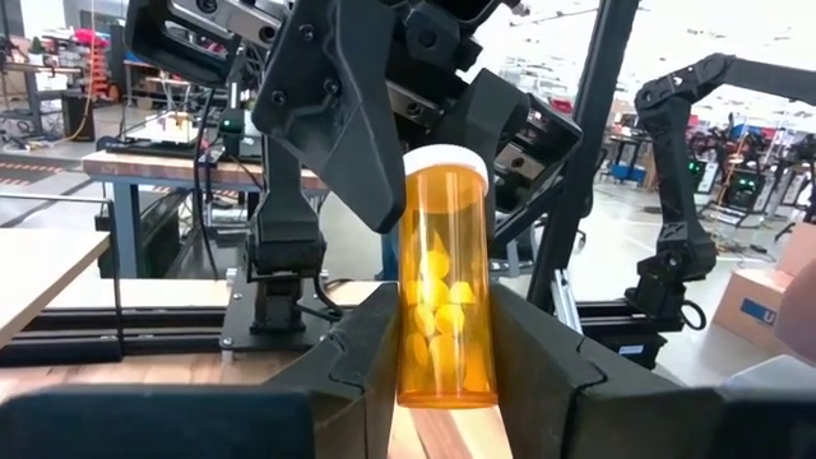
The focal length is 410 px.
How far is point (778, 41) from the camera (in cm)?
381.2
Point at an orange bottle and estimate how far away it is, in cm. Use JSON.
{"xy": [445, 276], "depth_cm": 9.9}
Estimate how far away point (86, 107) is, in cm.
462.6
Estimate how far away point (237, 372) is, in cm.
44.7
